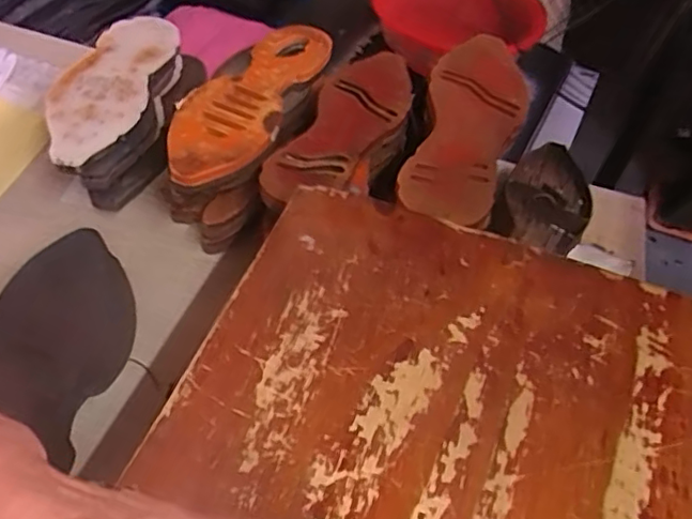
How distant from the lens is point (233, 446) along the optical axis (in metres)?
0.371

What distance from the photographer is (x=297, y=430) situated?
37.9cm

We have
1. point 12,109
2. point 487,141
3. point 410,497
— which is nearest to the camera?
point 410,497

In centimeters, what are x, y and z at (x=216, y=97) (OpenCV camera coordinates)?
(-13.8, -17.2, 67.1)

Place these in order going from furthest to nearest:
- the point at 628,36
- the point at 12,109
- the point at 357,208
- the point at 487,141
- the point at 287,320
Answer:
the point at 628,36 > the point at 12,109 > the point at 487,141 > the point at 357,208 > the point at 287,320

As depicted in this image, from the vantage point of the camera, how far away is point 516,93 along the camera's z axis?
27.52 inches

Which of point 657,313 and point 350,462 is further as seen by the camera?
point 657,313

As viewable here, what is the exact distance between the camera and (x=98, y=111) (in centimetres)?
66.8

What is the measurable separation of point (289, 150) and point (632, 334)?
35.3cm

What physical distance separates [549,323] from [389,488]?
163 mm

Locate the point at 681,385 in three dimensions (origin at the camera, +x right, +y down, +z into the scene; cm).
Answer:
(22.2, 8.3, 41.3)

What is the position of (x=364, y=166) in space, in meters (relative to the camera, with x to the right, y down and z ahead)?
(0.019, -0.096, 0.648)

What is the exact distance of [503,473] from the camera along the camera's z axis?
1.209 ft

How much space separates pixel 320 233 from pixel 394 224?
58mm

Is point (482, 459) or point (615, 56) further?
point (615, 56)

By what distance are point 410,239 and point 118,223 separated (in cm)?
39.7

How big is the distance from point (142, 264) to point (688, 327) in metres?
0.532

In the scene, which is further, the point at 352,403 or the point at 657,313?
the point at 657,313

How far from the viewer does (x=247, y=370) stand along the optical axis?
1.327 ft

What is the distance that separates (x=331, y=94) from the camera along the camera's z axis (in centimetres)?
69.5

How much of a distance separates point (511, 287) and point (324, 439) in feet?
0.578

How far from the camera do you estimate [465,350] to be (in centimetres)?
41.7

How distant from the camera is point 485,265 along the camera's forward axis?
464mm
